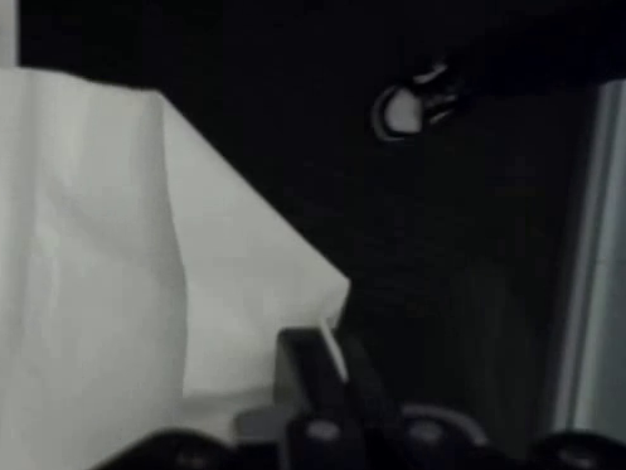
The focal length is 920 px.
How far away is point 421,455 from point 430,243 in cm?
184.9

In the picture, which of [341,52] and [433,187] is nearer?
[341,52]

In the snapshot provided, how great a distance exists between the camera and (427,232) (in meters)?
1.954

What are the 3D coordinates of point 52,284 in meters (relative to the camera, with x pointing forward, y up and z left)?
(0.163, -0.009, 0.047)

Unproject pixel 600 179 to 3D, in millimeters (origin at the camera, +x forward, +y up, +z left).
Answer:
(2407, 129, -678)

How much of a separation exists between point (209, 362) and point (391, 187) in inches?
67.61

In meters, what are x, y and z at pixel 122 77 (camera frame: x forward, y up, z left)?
(1.436, 0.247, 0.298)

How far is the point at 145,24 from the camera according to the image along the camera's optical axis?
1.463 m

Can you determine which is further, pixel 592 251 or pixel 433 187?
pixel 592 251

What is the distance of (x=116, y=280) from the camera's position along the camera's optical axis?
166 mm

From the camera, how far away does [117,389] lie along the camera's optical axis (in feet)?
0.536

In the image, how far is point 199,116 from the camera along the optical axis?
154.0 cm

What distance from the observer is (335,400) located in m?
0.140

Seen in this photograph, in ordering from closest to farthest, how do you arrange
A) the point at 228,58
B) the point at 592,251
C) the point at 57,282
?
the point at 57,282 < the point at 228,58 < the point at 592,251

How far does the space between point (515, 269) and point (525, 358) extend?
0.212 meters

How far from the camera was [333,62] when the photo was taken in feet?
5.748

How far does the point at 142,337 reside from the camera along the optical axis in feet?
0.544

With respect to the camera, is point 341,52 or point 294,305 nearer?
point 294,305

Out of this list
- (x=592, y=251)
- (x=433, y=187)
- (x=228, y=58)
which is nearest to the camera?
(x=228, y=58)

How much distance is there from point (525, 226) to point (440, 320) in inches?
13.87

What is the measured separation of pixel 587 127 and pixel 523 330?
52.7cm

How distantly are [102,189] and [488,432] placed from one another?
204.8 centimetres

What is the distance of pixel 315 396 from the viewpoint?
14.1cm
